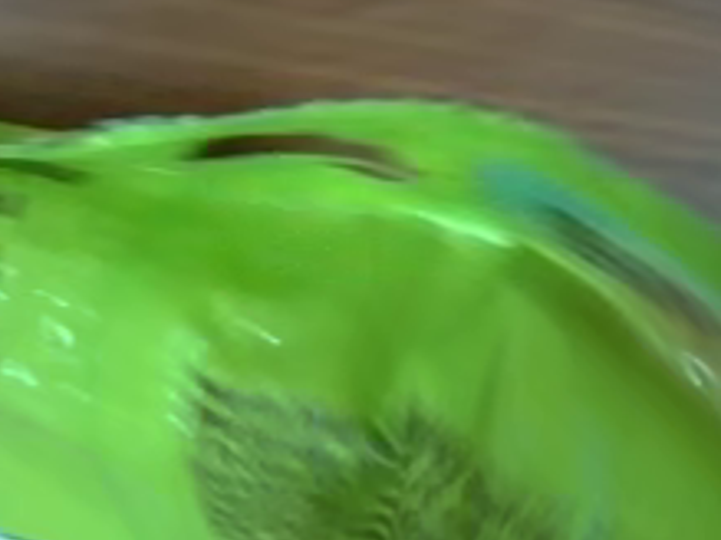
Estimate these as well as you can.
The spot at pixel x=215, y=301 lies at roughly 13cm from the camera.
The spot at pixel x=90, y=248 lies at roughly 13cm from the camera.
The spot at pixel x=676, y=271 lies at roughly 14cm from the camera.
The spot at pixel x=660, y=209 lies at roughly 14cm from the camera.
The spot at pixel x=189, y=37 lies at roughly 13cm from the camera.
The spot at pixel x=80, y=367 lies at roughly 14cm from the camera.
